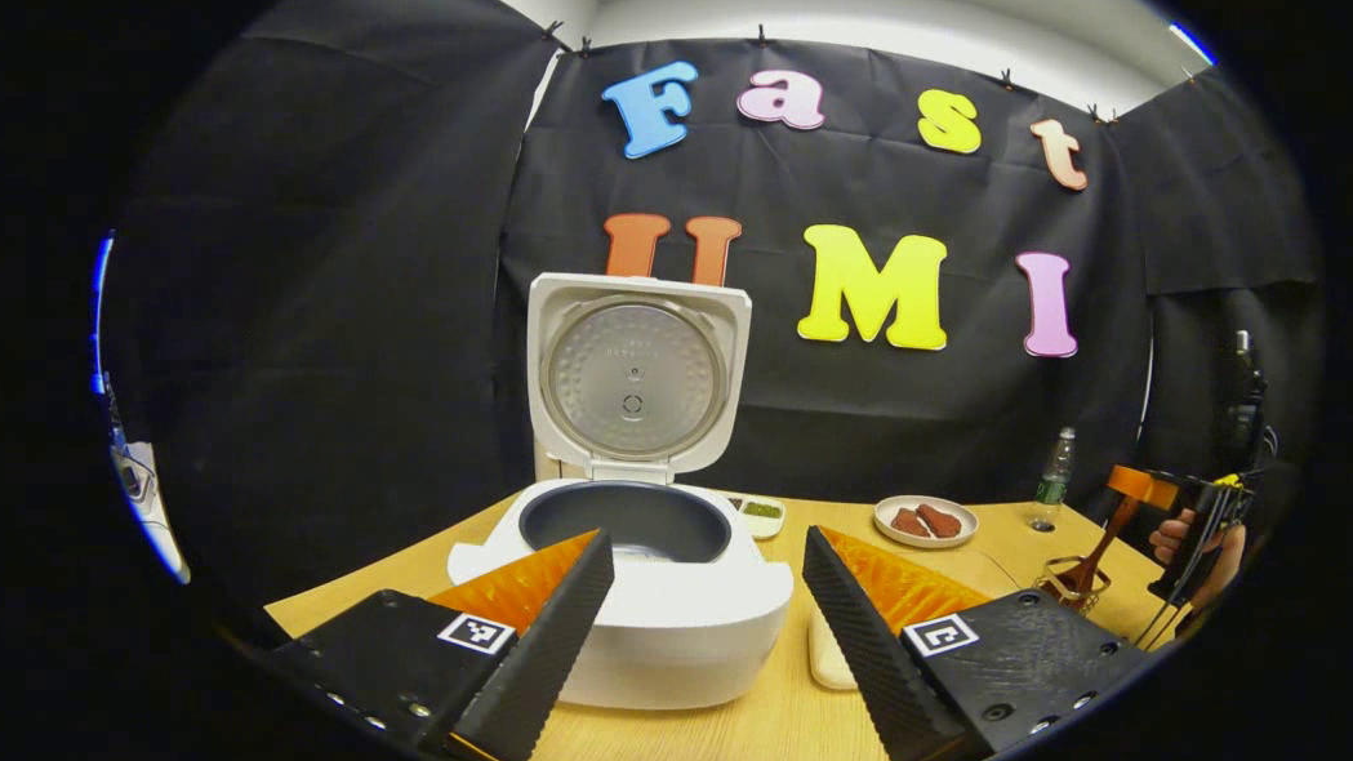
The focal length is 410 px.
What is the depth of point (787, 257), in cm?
87.7
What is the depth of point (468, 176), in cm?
71.7
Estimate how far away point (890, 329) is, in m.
0.854
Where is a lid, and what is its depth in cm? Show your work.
Location: (639, 341)
Opposite edges: (527, 371), (740, 386)
Apparent size = sqrt((740 - 527)^2 + (386 - 371)^2) = 214 px
True size: about 22.3 cm
Depth = focal length * true size / apparent size = 410 * 22.3 / 214 = 42.7 cm
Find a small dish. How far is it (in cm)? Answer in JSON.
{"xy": [897, 502], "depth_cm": 69.3}
